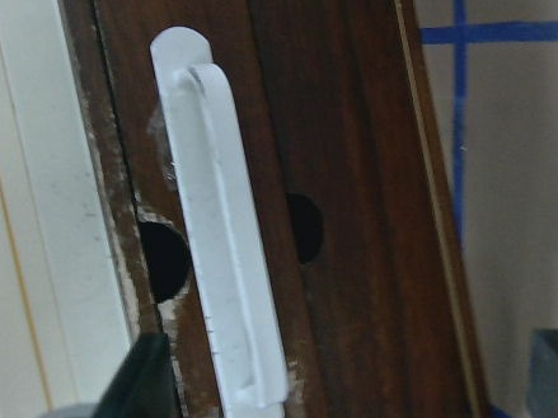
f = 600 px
For the point at (326, 46) versus the point at (19, 197), the deeper object is the point at (326, 46).
Relative to the camera, the point at (149, 153) sits at a depth of 0.280 m.
The depth of the point at (94, 414) is 0.111 m.
